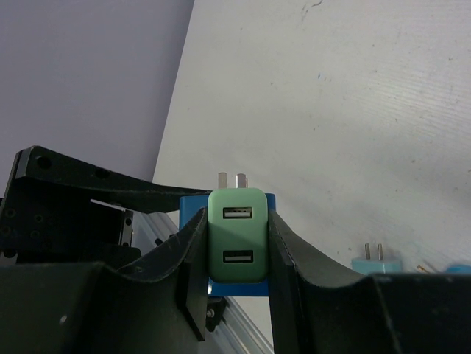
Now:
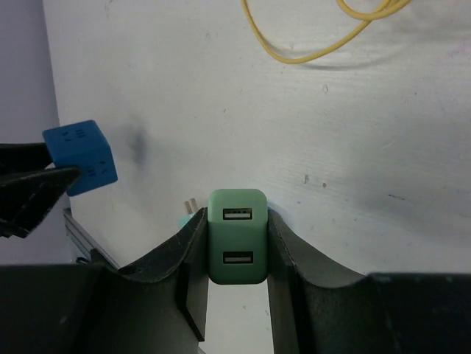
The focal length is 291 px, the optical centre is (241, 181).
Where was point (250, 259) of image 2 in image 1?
on the gripper
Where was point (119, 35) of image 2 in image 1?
[314, 40]
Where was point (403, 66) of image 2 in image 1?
out of view
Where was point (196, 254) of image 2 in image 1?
on the gripper
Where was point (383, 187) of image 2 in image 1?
out of view
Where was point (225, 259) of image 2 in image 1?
on the gripper
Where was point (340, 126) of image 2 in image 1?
out of view
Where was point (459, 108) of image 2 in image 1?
out of view
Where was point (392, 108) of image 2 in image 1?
out of view
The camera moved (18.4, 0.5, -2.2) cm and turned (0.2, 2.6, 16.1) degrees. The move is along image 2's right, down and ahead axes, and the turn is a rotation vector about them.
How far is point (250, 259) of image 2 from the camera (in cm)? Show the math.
Match in image 1: it moves with the camera, so can't triangulate
Estimated depth ~ 8.4 cm
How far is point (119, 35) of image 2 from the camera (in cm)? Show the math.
Match in image 1: (314, 40)
Lens distortion: small
With the camera's turn undone = (314, 40) rotated by (-0.2, -2.6, -16.1) degrees = (259, 29)
Parallax in x = 259 - 119 = 140 px
Pixels from centre = 259 - 241 = 18 px
Depth = (focal length * move right - pixels from centre * move ahead) / parallax = (291 * 18.4 - 18 * (-2.2)) / 140 = (5354.4 - (-39.6)) / 140 = 5394 / 140 = 38.5 cm
